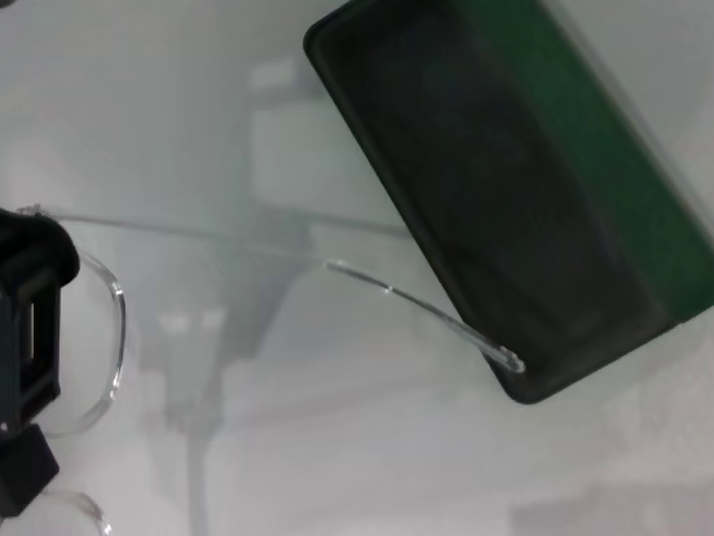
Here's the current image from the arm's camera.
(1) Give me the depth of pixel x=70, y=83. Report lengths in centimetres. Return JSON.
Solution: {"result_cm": 33.8}
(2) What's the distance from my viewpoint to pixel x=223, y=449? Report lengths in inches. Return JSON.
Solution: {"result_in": 11.8}
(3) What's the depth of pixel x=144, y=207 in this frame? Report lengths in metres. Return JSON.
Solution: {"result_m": 0.322}
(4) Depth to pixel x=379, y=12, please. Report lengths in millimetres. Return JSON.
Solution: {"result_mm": 299}
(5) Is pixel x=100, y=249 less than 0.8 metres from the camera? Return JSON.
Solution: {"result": true}
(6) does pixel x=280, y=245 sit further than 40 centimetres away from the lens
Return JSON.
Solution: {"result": false}
